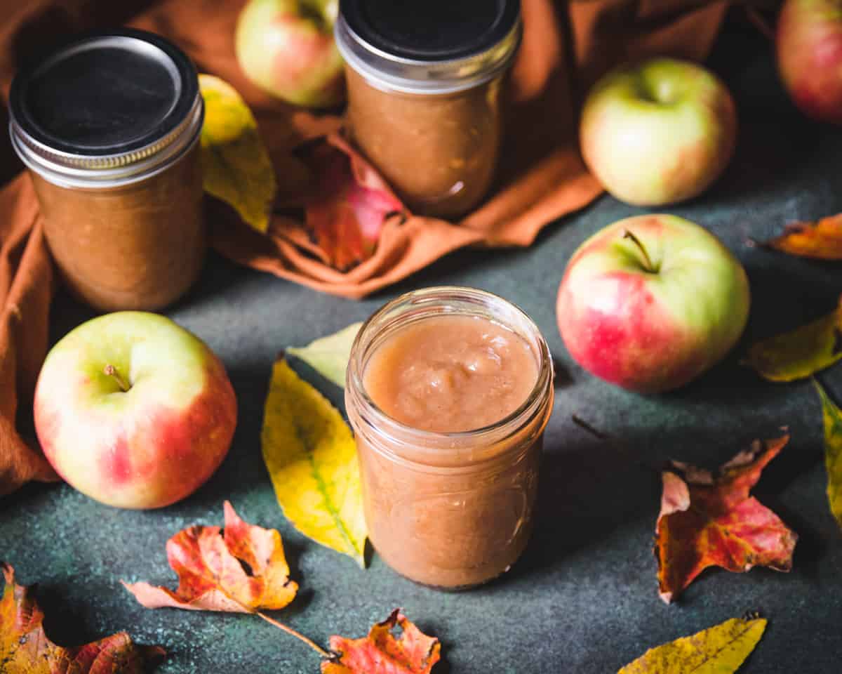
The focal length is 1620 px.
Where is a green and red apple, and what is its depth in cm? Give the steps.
Location: (134, 409)
Endpoints: (45, 362), (223, 456)
Size in pixels = √((223 - 45)² + (456 - 362)²) = 201 px
True size ≈ 7.5 cm
Depth = focal length × true size / size in pixels = 1620 × 7.5 / 201 = 60.4 cm
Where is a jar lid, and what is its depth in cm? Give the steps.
Location: (105, 109)
Endpoints: (9, 130), (198, 88)
Size in pixels = √((198 - 9)² + (130 - 88)²) = 194 px
True size ≈ 7.6 cm
Depth = focal length × true size / size in pixels = 1620 × 7.6 / 194 = 63.5 cm
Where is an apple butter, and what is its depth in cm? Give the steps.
Location: (449, 431)
Endpoints: (449, 287), (449, 588)
Size in pixels = 588 - 287 = 301 px
True size ≈ 10.5 cm
Depth = focal length × true size / size in pixels = 1620 × 10.5 / 301 = 56.5 cm
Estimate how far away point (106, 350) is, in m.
0.61
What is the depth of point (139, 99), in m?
0.65
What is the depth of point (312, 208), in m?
0.71
